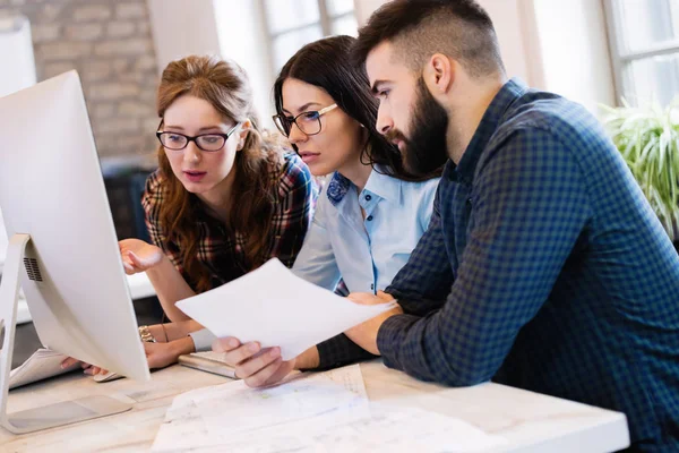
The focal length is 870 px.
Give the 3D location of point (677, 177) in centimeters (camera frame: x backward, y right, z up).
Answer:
(-269, 105, 15)

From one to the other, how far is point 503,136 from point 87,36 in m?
4.80

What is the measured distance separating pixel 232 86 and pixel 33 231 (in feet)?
3.18

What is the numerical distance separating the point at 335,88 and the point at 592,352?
1.02 m

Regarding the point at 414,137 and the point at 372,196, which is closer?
the point at 414,137

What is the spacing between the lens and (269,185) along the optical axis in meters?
2.30

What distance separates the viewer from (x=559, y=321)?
3.84 ft

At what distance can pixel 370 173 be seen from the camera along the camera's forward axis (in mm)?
2002

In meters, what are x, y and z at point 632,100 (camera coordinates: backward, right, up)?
(-3.32, 1.12, 0.48)

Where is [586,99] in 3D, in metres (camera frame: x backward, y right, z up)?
(-3.31, 0.94, 0.49)

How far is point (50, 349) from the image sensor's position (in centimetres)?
169

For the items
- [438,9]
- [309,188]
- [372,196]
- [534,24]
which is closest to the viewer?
[438,9]

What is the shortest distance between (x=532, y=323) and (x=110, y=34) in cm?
483

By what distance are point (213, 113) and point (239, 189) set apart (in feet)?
0.78

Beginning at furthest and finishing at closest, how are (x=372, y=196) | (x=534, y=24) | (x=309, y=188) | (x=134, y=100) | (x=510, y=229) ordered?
(x=134, y=100)
(x=534, y=24)
(x=309, y=188)
(x=372, y=196)
(x=510, y=229)

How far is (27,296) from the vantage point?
1.55 m

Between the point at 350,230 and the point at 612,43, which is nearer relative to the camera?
the point at 350,230

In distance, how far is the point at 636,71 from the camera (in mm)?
3307

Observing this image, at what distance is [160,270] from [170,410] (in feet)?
3.51

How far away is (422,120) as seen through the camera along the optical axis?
4.45ft

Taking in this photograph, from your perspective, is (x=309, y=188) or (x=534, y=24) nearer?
(x=309, y=188)

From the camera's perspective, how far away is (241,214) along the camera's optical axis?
7.61 ft

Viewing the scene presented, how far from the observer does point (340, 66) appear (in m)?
1.98
